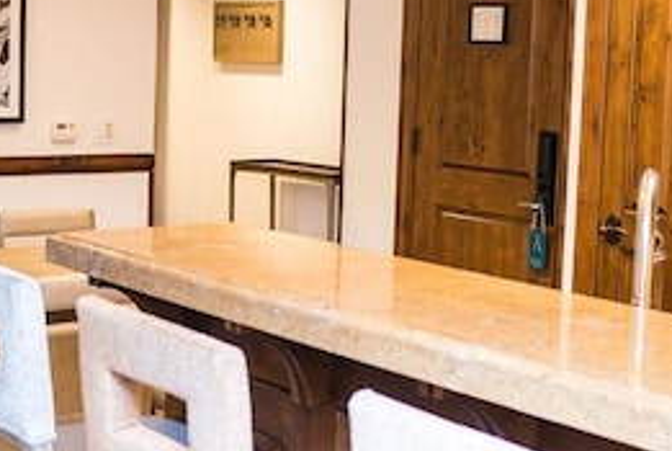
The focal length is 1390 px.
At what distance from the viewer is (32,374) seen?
2341mm

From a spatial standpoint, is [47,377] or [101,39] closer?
[47,377]

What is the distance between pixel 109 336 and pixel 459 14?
4450mm

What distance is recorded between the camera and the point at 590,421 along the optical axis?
1.72m

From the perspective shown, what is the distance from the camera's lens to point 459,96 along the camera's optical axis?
248 inches

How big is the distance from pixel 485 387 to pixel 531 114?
13.8 ft

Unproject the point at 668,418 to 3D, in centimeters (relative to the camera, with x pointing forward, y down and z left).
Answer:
(164, 22, -39)

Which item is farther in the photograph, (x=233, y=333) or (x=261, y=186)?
(x=261, y=186)

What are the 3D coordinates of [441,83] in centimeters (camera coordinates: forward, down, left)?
(639, -65, -48)

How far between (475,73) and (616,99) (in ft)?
3.20

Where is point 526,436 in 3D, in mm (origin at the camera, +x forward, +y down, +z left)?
(2218, 333, -300)

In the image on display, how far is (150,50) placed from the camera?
21.7 ft

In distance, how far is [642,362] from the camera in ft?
6.16

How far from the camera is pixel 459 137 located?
6.31 m

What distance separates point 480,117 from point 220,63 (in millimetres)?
2351

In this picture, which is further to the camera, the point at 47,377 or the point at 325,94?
the point at 325,94

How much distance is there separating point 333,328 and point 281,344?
554 mm

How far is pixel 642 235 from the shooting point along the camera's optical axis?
252cm

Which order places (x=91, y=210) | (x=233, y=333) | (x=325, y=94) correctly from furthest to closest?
(x=325, y=94) > (x=91, y=210) > (x=233, y=333)

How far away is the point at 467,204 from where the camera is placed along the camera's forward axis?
629 centimetres

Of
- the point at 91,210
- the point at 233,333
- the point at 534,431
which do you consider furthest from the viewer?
the point at 91,210

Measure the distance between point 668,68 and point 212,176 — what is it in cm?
360

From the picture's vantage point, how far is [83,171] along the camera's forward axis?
6.44m
